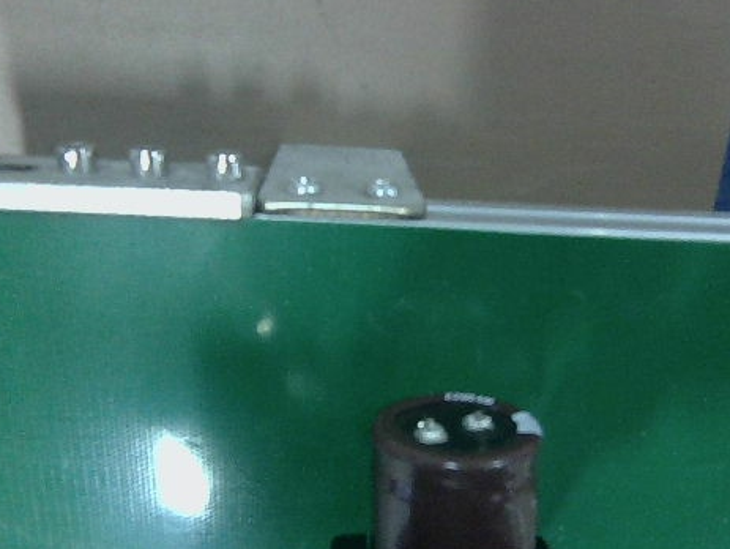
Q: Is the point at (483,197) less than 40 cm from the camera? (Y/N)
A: Y
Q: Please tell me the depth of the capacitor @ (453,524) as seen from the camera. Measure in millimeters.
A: 123
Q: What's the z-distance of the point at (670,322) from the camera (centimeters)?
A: 16
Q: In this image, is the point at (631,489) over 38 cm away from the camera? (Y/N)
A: N
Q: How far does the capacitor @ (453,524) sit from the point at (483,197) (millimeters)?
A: 115
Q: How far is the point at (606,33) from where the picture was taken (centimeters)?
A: 20
